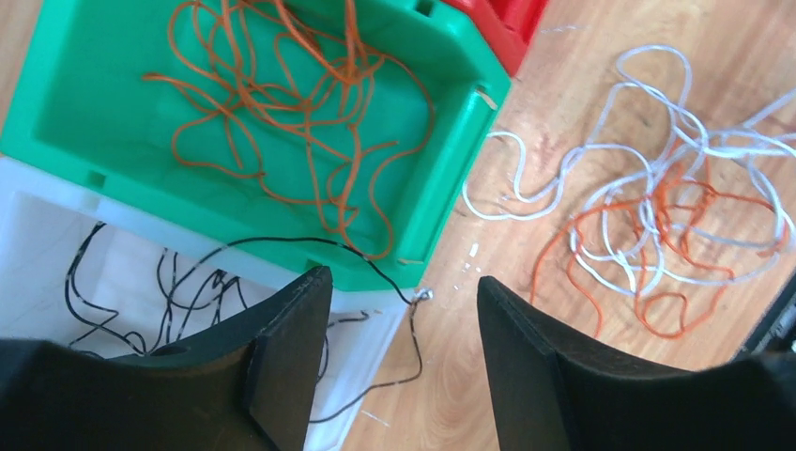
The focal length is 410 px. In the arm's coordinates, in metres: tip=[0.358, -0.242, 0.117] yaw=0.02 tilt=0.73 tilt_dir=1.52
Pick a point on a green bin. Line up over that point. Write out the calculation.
Green bin: at (451, 169)
Going straight down, the gripper lands at: (397, 250)
Error right in the picture ~ 0.027 m
Error up in the picture ~ 0.040 m
Picture right, in the arm's axes = (cos(yaw), sin(yaw)) = (cos(0.02), sin(0.02)) = (1.000, 0.020)
Picture up, in the arm's axes = (-sin(yaw), cos(yaw)) = (-0.020, 1.000)
Move = error right * picture right + error up * picture up = 0.027 * (1.000, 0.020) + 0.040 * (-0.020, 1.000) = (0.026, 0.041) m
Target = tip + move = (0.358, -0.242) + (0.026, 0.041) = (0.384, -0.201) m
Length of the move = sqrt(0.026**2 + 0.041**2) = 0.049 m
Lined up to begin with (within 0.02 m)? 0.049 >= 0.02, so no
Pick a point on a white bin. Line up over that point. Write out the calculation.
White bin: at (38, 226)
Going straight down, the gripper lands at: (397, 250)
Error right in the picture ~ -0.150 m
Error up in the picture ~ 0.014 m
Picture right, in the arm's axes = (cos(yaw), sin(yaw)) = (cos(0.02), sin(0.02)) = (1.000, 0.020)
Picture up, in the arm's axes = (-sin(yaw), cos(yaw)) = (-0.020, 1.000)
Move = error right * picture right + error up * picture up = -0.150 * (1.000, 0.020) + 0.014 * (-0.020, 1.000) = (-0.150, 0.011) m
Target = tip + move = (0.358, -0.242) + (-0.150, 0.011) = (0.208, -0.231) m
Length of the move = sqrt((-0.150)**2 + 0.011**2) = 0.150 m
Lined up to begin with (within 0.02 m)? 0.150 >= 0.02, so no
